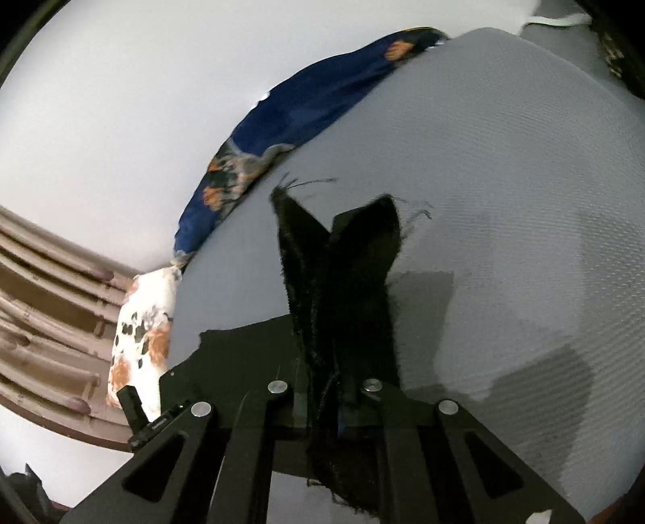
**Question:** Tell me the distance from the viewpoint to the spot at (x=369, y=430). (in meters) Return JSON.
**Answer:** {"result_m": 0.062}

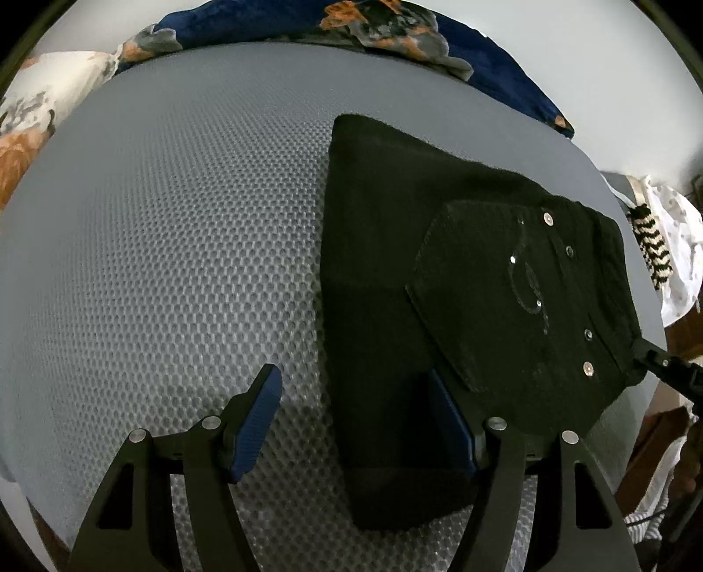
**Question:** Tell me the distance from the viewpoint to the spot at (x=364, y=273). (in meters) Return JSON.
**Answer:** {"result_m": 0.135}

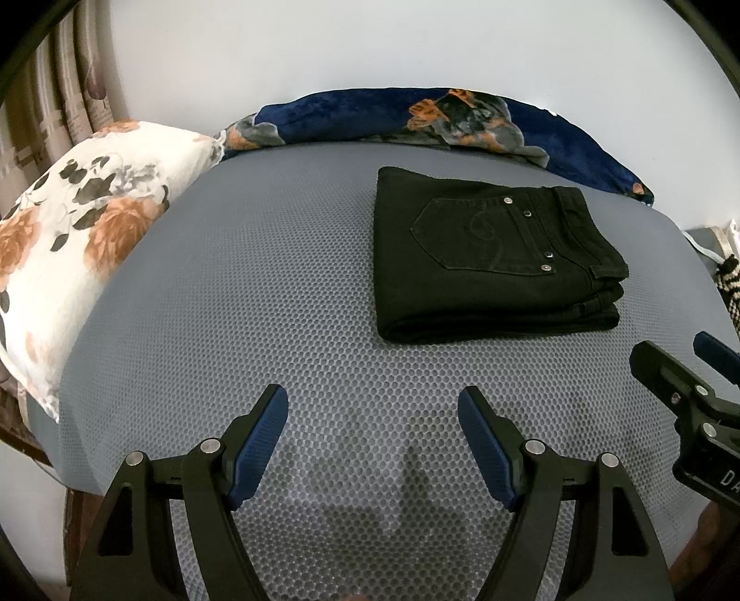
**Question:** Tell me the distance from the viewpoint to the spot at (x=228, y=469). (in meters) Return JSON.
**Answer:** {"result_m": 0.066}

